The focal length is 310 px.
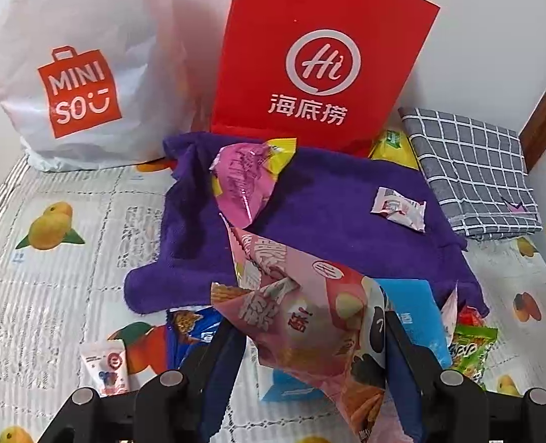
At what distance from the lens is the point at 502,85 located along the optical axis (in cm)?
45.1

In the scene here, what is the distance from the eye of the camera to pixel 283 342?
0.320ft

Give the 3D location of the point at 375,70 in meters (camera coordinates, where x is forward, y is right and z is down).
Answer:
(0.327, 0.116, -0.181)

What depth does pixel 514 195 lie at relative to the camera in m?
0.485

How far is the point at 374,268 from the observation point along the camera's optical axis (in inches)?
13.01

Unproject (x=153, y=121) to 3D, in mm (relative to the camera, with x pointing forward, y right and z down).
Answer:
(324, -137, -113)

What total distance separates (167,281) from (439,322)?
22.9cm

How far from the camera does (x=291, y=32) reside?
0.943 ft

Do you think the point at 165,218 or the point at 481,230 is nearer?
the point at 165,218

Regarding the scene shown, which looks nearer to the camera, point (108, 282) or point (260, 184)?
point (108, 282)

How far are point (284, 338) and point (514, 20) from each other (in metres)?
0.622

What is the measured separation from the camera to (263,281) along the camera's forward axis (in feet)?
0.335

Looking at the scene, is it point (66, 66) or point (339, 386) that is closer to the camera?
point (339, 386)

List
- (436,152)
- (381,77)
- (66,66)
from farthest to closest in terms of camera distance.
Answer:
(436,152)
(381,77)
(66,66)

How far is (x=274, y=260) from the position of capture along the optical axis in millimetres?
102

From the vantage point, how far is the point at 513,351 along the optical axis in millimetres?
284

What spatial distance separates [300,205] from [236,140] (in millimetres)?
115

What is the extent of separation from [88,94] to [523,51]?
2.294 ft

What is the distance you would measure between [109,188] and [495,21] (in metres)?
0.638

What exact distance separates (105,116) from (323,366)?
0.320 meters

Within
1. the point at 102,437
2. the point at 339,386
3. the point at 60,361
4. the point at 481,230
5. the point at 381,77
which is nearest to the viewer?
the point at 102,437

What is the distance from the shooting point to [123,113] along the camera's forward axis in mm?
294

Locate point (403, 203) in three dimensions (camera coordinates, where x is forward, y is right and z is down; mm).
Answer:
(389, 172, -25)
